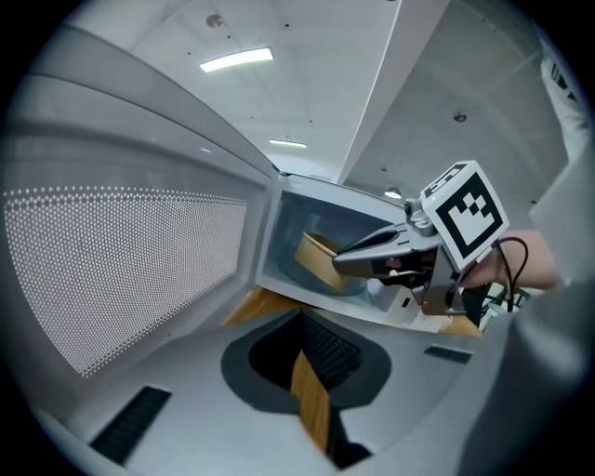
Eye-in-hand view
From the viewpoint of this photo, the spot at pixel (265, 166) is 17.4 centimetres away.
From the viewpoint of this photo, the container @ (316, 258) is 20.5 centimetres away.
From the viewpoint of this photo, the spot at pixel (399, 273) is 12.8 centimetres away.
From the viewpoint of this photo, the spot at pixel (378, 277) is 14.1 centimetres away.
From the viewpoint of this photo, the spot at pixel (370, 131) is 136.0 centimetres away.
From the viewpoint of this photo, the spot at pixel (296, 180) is 23.8 centimetres away.
